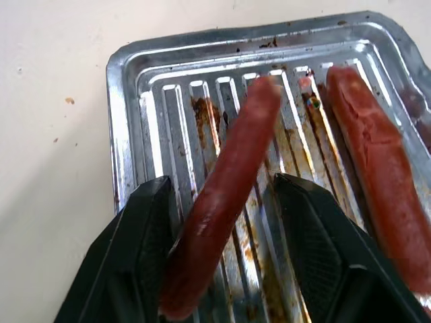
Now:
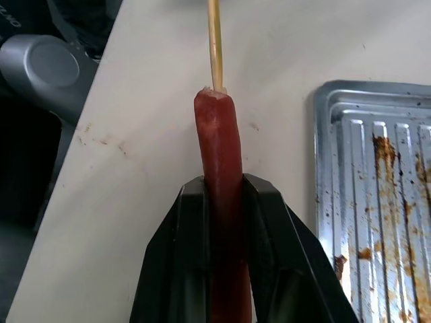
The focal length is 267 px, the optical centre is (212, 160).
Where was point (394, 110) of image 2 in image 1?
[214, 63]
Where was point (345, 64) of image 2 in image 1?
[160, 24]
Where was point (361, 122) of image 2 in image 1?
[177, 86]
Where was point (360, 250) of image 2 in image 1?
hidden
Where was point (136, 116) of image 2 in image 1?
out of view
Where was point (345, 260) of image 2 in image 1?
hidden
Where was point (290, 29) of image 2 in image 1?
out of view
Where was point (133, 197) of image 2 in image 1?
out of view
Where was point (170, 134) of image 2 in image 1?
out of view
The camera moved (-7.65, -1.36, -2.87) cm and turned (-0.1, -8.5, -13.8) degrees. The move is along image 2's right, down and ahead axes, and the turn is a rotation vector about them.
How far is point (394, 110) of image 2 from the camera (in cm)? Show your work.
Same point in image 1: (214, 63)
Lens distortion: small
Without the rotation = (214, 63) rotated by (0.1, 8.5, 13.8) degrees = (277, 69)
Shift in x = 277 - 394 = -117 px
Pixels from centre = 277 - 212 = 65 px
Depth = (focal length · move right - pixels from centre · move ahead) / shift = (267 · (-7.65) - 65 · (-2.87)) / (-117) = (-2042.55 - (-186.55)) / (-117) = -1856 / (-117) = 15.9 cm
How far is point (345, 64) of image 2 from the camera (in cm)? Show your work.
Same point in image 1: (160, 24)
Lens distortion: small
Without the rotation = (160, 24) rotated by (0.1, 8.5, 13.8) degrees = (233, 21)
Shift in x = 233 - 345 = -112 px
Pixels from centre = 233 - 212 = 21 px
Depth = (focal length · move right - pixels from centre · move ahead) / shift = (267 · (-7.65) - 21 · (-2.87)) / (-112) = (-2042.55 - (-60.27)) / (-112) = -1982.28 / (-112) = 17.7 cm
